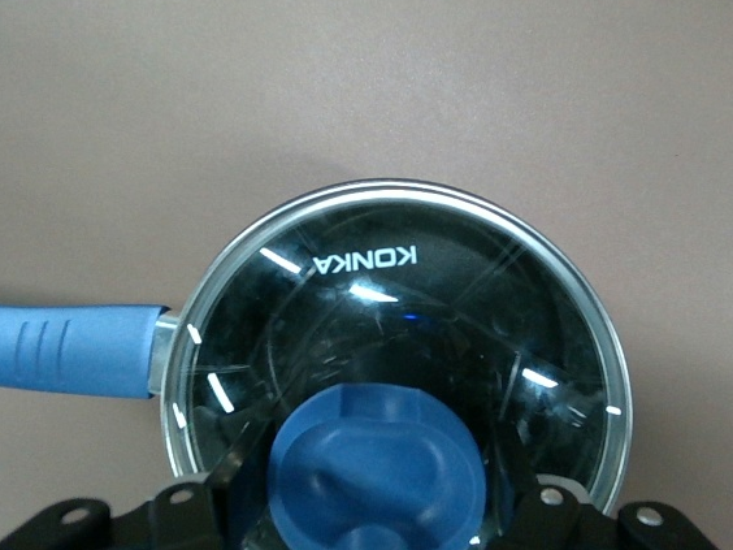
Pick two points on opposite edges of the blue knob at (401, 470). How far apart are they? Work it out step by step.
Actual span ≈ 5.8 cm
Edge pixels: (268, 470), (484, 470)
Apparent span = 484 − 268 = 216 px
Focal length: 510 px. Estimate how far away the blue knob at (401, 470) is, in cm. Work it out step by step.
Distance = focal length × actual span / apparent span = 510 × 5.8 / 216 = 13.7 cm
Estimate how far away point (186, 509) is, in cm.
10.5
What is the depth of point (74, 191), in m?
0.271
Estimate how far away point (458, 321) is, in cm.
17.5
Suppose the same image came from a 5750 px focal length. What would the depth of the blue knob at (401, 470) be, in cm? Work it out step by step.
Distance = focal length × actual span / apparent span = 5750 × 5.8 / 216 = 154.4 cm
